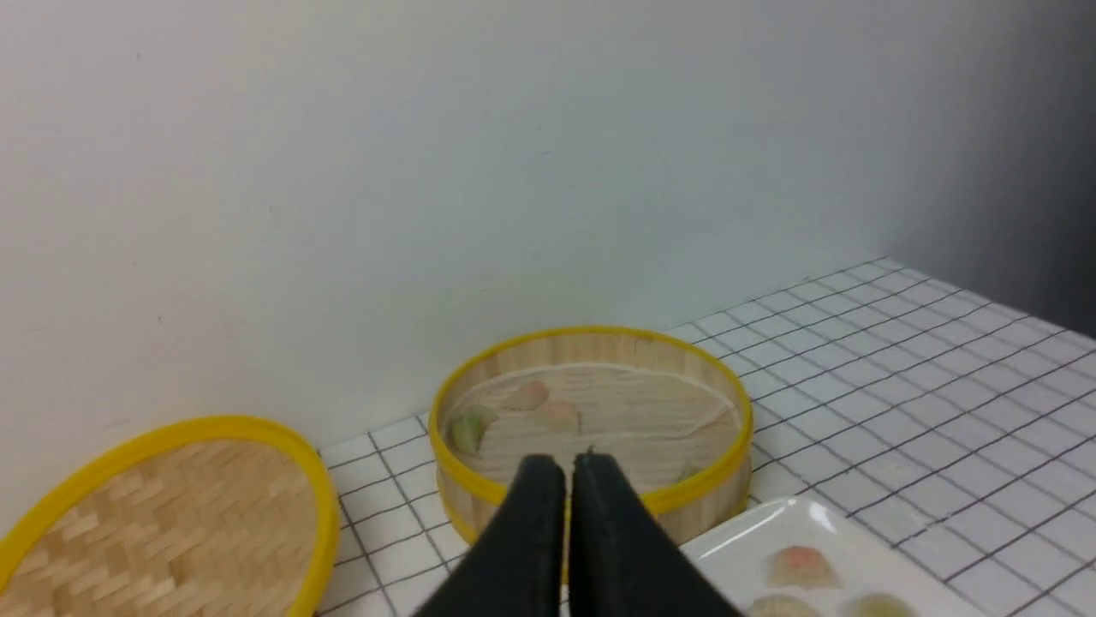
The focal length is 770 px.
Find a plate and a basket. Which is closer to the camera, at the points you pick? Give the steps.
Plate: pixel (771, 522), depth ≈ 56.1 cm
Basket: pixel (591, 333), depth ≈ 73.3 cm
Depths: 56.1 < 73.3
Closer: plate
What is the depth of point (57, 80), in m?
0.481
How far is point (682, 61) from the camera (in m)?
0.731
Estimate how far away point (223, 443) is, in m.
0.599
